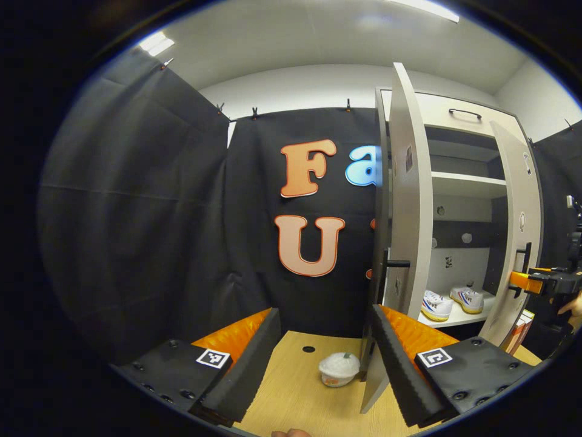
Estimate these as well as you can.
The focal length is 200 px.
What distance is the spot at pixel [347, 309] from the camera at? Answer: Approximately 849 mm
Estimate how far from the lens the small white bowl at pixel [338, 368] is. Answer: Approximately 409 mm
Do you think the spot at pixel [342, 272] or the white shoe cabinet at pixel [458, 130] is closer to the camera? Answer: The white shoe cabinet at pixel [458, 130]
